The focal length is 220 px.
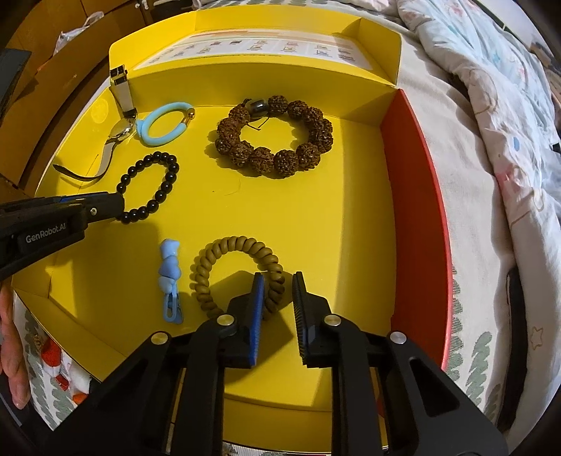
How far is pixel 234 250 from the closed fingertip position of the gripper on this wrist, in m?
0.036

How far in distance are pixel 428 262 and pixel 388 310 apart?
0.045 m

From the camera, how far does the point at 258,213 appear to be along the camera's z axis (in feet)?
0.485

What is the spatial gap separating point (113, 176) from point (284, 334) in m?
0.209

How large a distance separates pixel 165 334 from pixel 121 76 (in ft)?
0.867

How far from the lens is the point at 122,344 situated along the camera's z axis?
0.361ft

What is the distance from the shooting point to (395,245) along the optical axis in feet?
0.462

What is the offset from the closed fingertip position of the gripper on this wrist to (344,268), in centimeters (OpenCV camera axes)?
(4.2, -0.9, 0.4)

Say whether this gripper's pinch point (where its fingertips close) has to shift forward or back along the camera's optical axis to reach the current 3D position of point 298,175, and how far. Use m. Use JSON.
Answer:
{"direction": "forward", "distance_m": 0.032}

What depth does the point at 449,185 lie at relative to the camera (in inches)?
6.62

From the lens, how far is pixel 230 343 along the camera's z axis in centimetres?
6.9

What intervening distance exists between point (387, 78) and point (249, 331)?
0.229 metres

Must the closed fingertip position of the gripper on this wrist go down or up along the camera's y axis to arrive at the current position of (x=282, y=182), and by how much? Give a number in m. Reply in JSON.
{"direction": "up", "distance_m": 0.068}

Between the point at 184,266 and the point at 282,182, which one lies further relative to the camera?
the point at 282,182

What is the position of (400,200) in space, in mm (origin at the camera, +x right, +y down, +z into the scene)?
(92, -19, 143)

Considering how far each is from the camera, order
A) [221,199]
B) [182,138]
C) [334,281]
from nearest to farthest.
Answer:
[334,281], [221,199], [182,138]

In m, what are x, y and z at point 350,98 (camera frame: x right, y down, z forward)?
(0.069, -0.120, 0.170)

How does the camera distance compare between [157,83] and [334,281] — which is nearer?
[334,281]

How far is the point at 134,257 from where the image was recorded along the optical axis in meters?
0.135

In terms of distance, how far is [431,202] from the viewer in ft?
0.340

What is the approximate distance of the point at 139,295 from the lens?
0.409 ft

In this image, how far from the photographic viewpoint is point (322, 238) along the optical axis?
14.1 cm

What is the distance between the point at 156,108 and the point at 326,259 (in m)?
0.246

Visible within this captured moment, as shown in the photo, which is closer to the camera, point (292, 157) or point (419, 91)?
point (292, 157)

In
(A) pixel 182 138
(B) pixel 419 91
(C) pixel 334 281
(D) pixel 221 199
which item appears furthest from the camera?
(B) pixel 419 91

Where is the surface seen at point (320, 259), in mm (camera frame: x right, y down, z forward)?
(28, 21, 136)

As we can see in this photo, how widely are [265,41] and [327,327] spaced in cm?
29.5
